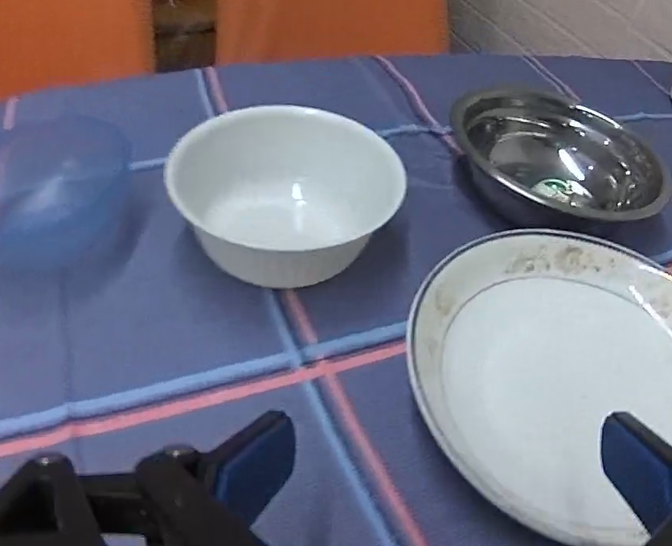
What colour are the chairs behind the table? The chairs are orange.
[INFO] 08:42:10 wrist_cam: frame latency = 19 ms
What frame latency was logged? The logged frame latency was 19 ms.
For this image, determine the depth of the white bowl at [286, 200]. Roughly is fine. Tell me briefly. Close to 0.33m.
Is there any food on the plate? No, there isn't
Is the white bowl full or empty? Empty
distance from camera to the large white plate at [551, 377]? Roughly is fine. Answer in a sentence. The depth is 0.26m.
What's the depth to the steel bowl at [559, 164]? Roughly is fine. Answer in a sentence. Its depth is about 0.37m.
